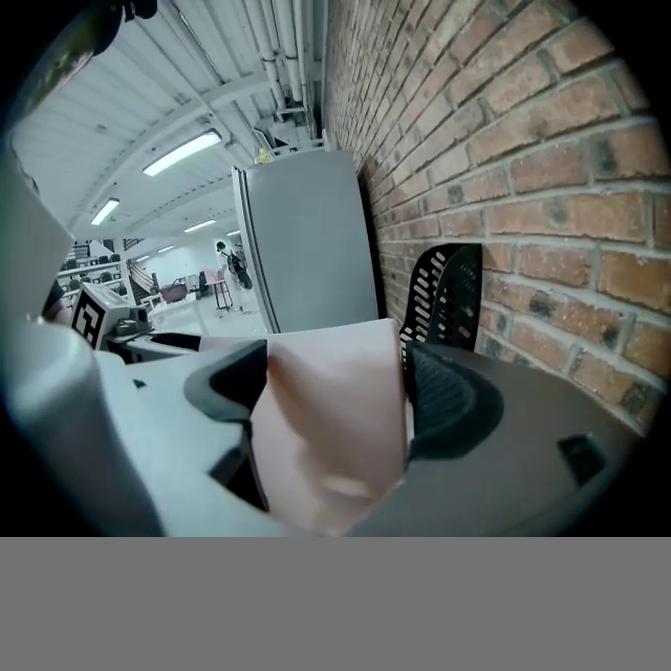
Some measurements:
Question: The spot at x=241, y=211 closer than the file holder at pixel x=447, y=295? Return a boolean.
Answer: false

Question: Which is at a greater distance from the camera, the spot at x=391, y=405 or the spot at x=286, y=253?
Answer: the spot at x=286, y=253

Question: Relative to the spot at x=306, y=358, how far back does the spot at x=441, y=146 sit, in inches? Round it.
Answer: 5 inches

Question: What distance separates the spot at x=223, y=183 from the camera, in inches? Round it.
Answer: 104 inches

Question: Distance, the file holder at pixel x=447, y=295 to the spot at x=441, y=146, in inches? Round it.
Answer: 12 inches

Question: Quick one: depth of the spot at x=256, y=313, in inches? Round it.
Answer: 123 inches

